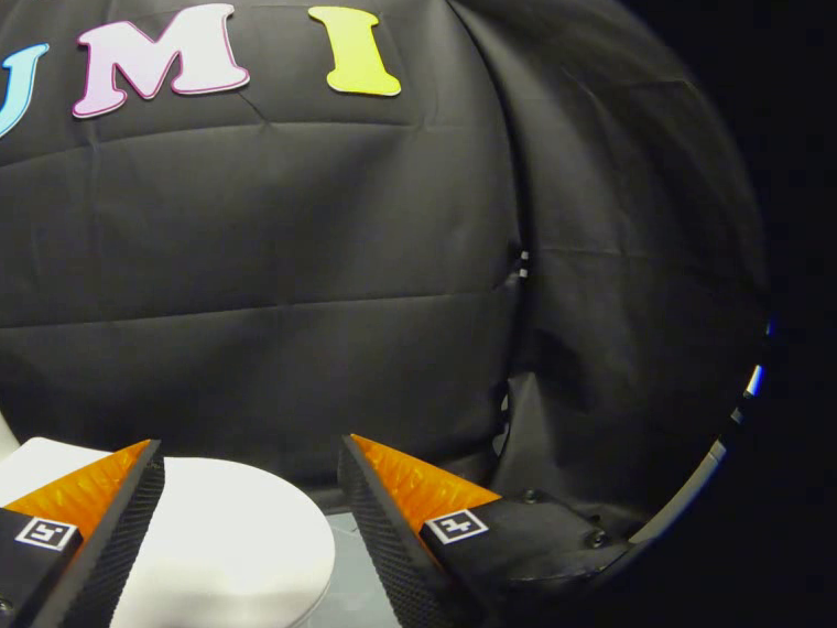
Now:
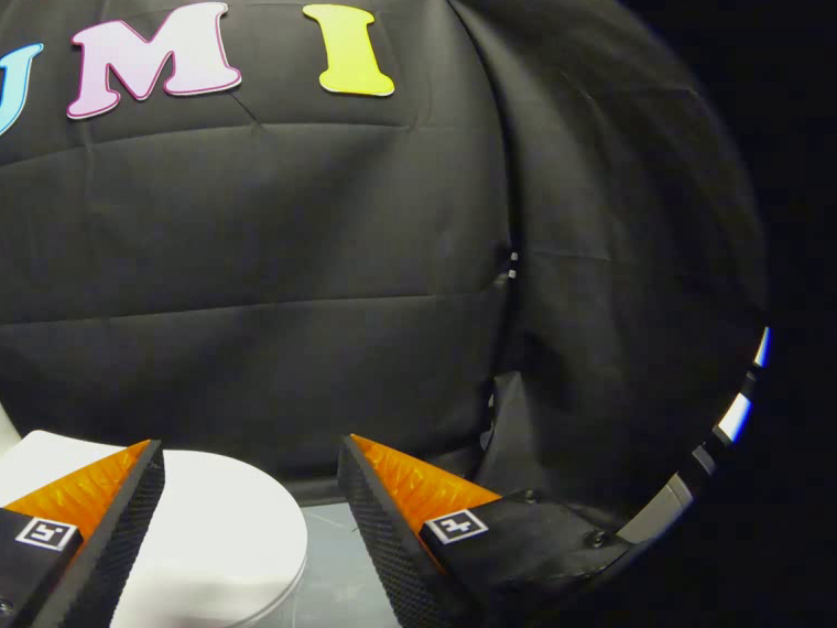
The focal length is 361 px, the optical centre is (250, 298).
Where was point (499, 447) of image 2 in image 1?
[514, 450]
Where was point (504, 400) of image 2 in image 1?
[519, 402]
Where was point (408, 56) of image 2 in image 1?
[412, 57]
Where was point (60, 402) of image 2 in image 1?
[61, 409]
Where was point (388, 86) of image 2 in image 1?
[394, 86]
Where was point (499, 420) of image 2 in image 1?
[514, 422]
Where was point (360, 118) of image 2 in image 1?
[368, 117]
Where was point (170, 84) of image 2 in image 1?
[177, 83]
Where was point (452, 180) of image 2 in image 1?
[460, 178]
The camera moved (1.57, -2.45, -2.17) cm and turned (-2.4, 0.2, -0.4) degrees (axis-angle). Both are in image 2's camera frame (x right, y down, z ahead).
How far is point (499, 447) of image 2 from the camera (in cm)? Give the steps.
Match in image 1: (514, 450)
Lens distortion: too large to triangulate
Depth by eye ≈ 68.1 cm
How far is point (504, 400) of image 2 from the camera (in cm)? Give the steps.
Match in image 1: (519, 402)
Lens distortion: too large to triangulate
Depth by eye ≈ 69.9 cm
